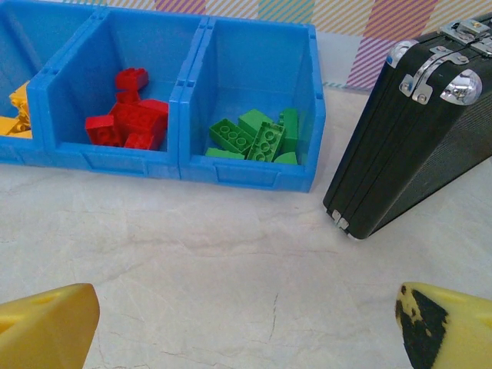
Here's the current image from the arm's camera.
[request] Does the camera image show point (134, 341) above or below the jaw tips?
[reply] below
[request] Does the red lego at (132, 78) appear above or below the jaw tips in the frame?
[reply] above
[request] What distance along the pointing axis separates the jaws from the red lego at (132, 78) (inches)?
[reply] approx. 15.9 in
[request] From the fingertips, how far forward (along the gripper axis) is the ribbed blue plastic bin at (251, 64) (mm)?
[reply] approx. 435 mm
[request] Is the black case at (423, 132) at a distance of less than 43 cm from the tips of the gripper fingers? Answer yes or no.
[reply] yes
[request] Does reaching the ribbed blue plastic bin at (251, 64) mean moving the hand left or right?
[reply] right
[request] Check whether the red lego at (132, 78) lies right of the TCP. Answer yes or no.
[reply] no
